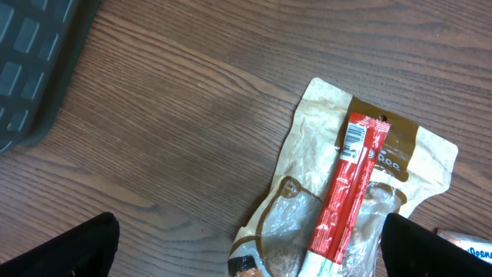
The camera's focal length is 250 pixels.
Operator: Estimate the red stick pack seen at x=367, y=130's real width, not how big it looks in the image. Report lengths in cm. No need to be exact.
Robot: 3 cm
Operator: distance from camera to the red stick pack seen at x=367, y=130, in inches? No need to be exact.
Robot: 8 in
